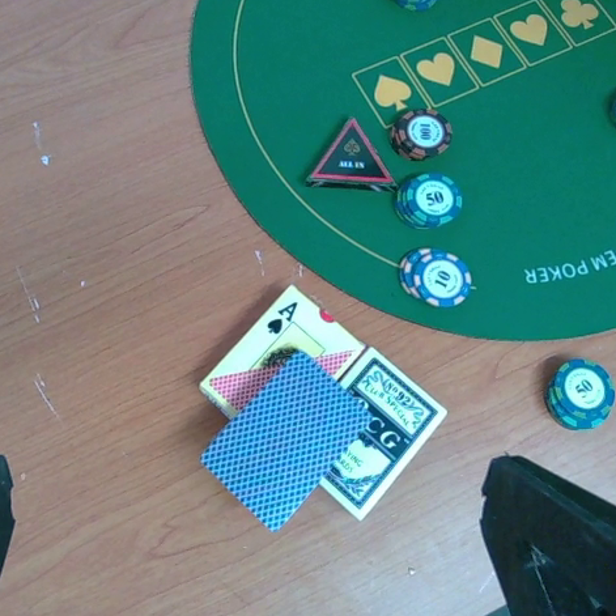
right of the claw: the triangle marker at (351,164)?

yes

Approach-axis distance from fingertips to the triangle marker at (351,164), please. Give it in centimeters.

about 31.8 centimeters

